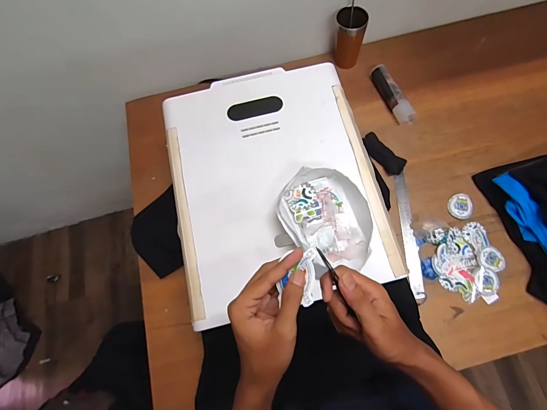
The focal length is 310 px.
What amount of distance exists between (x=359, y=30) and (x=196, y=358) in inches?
35.01

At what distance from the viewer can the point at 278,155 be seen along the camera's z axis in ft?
2.150

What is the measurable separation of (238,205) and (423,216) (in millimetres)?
455

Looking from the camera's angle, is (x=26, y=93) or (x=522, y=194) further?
(x=26, y=93)

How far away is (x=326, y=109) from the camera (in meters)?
0.676

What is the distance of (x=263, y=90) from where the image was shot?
0.703 m

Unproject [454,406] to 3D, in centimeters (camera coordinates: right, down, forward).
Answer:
(19.9, 22.0, 33.2)

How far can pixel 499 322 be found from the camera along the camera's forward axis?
0.665m

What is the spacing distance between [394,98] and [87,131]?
5.110 ft

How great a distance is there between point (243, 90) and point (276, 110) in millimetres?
93

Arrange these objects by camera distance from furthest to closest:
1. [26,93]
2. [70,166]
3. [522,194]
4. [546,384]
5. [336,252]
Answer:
1. [70,166]
2. [26,93]
3. [546,384]
4. [522,194]
5. [336,252]

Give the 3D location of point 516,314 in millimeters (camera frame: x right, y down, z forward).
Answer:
(539, 242, 662)

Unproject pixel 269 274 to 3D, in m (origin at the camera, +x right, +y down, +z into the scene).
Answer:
(-0.004, 0.074, 0.332)

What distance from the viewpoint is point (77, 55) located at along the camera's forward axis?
1.555 metres

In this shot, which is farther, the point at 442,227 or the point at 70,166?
the point at 70,166

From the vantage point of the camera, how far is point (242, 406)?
0.319 metres

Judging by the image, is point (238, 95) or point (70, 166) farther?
point (70, 166)

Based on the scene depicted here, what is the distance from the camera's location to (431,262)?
2.336 ft

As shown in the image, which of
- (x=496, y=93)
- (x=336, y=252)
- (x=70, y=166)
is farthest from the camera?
(x=70, y=166)

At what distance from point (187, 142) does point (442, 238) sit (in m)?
0.616

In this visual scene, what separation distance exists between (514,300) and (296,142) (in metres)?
0.597

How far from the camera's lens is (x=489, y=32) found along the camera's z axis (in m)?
0.861

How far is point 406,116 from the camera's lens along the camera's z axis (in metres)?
0.828
